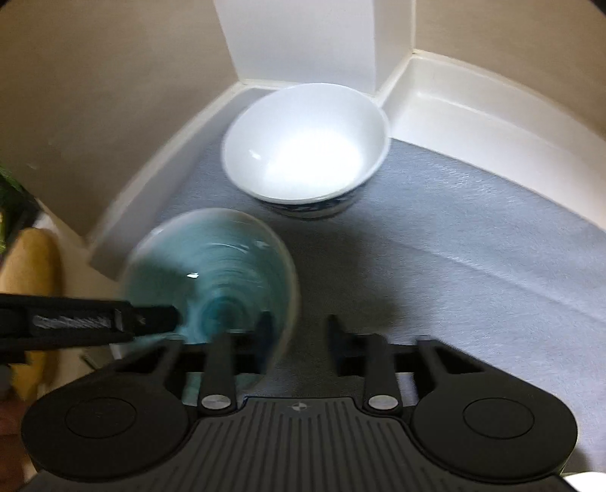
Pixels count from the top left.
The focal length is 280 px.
1. Could you work out the distance between point (504,256) and point (445,157) (millimeters)?
100
2. Point (345,291) further away than point (445,157)?
no
3. Which one's further back, point (85,285) or point (152,73)?
point (85,285)
